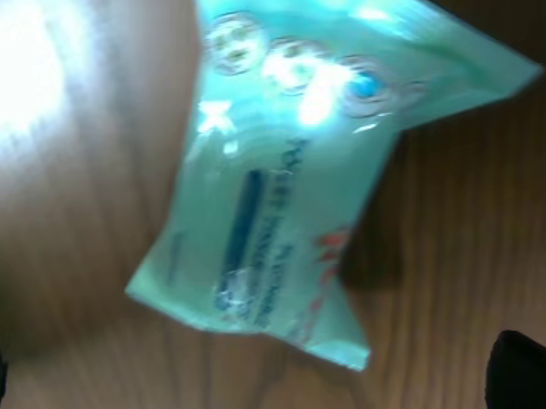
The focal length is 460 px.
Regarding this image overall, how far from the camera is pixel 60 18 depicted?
0.428 ft

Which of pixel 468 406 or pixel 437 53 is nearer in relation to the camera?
pixel 437 53

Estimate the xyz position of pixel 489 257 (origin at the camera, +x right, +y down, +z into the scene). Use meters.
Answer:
(0.082, 0.020, 0.184)

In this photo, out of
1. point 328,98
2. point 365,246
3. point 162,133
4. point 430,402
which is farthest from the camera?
point 430,402

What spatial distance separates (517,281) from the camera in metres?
0.19

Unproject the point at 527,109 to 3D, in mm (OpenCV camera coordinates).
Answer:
(83, -31, 160)

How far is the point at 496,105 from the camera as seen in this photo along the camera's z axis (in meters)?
0.16

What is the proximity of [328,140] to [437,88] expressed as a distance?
0.03 m

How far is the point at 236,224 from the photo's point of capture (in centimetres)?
12.2

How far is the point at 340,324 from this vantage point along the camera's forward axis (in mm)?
148

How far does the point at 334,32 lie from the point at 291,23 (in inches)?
0.40

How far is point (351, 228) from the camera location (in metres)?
0.12

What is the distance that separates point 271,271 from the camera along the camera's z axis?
0.413ft

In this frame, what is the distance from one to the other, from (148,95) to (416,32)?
0.267ft

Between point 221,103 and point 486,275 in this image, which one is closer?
point 221,103

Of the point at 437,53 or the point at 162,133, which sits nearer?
the point at 437,53

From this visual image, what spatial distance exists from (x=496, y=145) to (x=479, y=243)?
1.53 inches

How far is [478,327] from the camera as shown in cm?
20.0

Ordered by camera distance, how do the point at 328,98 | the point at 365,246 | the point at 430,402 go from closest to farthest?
1. the point at 328,98
2. the point at 365,246
3. the point at 430,402

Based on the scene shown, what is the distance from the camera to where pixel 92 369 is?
19.1cm

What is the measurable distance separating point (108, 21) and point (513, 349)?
13.3 cm

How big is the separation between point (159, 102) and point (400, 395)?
0.550 feet

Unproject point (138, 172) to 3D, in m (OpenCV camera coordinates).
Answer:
(-0.047, -0.011, 0.155)
